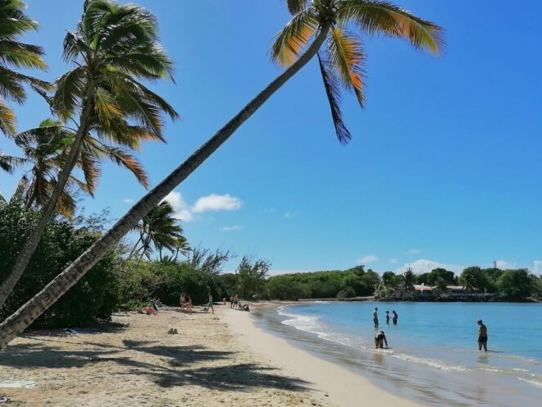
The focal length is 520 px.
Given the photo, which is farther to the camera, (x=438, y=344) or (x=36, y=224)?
(x=438, y=344)

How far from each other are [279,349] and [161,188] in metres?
10.6

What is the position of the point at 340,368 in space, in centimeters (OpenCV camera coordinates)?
(184, 435, 1382)

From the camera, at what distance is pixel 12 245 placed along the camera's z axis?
15381mm

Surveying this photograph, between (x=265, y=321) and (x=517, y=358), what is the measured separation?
703 inches

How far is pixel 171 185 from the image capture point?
7.86 m

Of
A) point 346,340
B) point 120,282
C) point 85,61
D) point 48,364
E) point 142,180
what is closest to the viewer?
point 48,364

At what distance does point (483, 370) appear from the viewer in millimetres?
16266

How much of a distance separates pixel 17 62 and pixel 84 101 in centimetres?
256

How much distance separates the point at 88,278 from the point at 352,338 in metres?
13.9

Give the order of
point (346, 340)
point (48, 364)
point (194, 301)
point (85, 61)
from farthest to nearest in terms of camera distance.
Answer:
1. point (194, 301)
2. point (346, 340)
3. point (85, 61)
4. point (48, 364)

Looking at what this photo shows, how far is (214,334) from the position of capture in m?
20.4

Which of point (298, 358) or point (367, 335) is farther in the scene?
point (367, 335)

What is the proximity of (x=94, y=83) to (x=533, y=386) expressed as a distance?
544 inches

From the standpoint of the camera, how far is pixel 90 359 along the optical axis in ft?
35.8

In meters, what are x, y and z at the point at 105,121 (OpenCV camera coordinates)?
(-4.43, -2.21, 14.02)

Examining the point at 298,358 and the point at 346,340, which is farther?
the point at 346,340

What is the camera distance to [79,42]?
530 inches

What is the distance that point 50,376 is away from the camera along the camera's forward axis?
8.87m

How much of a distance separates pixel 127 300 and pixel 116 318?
4.69 metres

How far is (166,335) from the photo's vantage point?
18.2 meters

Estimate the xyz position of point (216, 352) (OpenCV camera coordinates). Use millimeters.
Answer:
(-1472, 4055, 14368)

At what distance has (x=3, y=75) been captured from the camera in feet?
47.5
